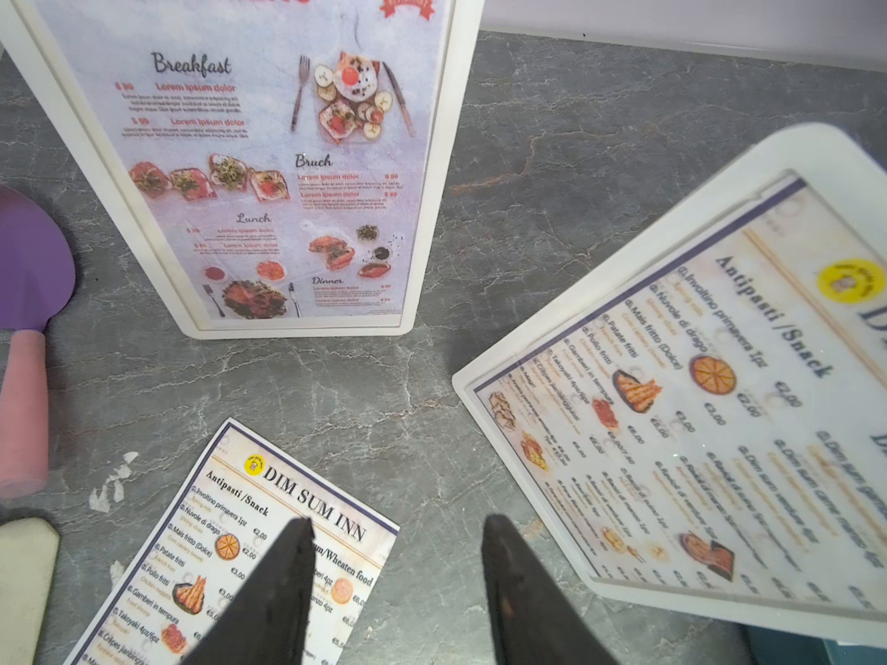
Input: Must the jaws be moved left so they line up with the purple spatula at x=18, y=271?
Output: yep
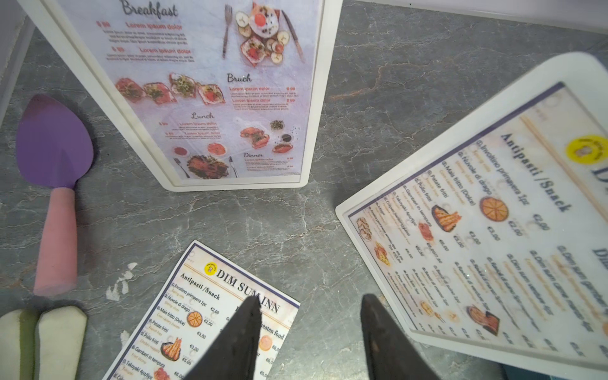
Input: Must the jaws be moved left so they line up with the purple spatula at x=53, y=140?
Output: yep
